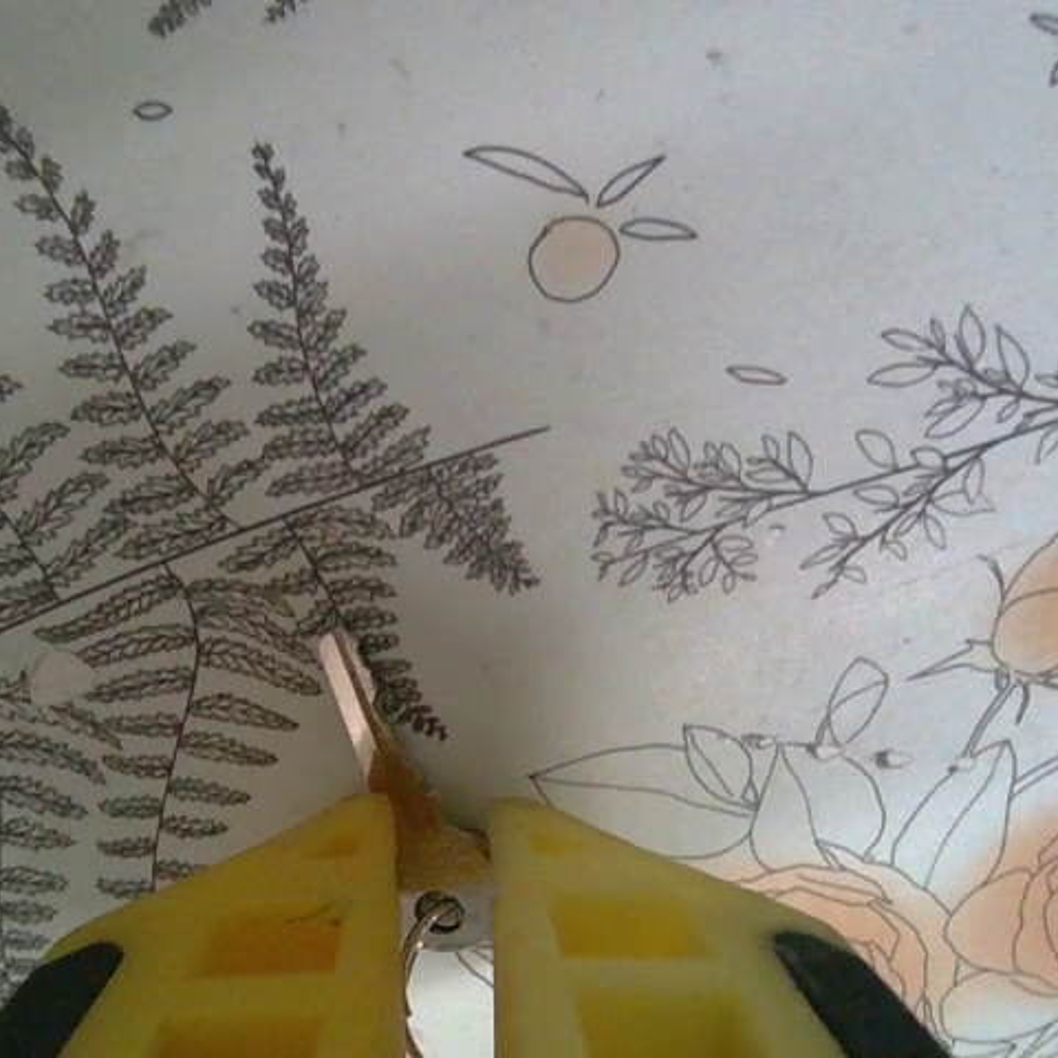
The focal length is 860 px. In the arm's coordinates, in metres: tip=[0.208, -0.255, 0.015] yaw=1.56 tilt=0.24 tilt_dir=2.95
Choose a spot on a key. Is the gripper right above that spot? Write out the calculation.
Key: pixel (355, 710)
Where the gripper would land: (446, 839)
Gap right in the image ~ -0.010 m
Gap up in the image ~ 0.015 m
Image right, in the arm's axes = (cos(yaw), sin(yaw)) = (cos(1.56), sin(1.56)) = (0.011, 1.000)
Image up, in the arm's axes = (-sin(yaw), cos(yaw)) = (-1.000, 0.011)
Move = gap right * image right + gap up * image up = -0.010 * (0.011, 1.000) + 0.015 * (-1.000, 0.011) = (-0.015, -0.010) m
Goal = tip + move = (0.208, -0.255) + (-0.015, -0.010) = (0.193, -0.265) m
Distance to move = sqrt((-0.015)**2 + (-0.010)**2) = 0.018 m
Lined up (within 0.02 m)? 0.018 < 0.02, so yes
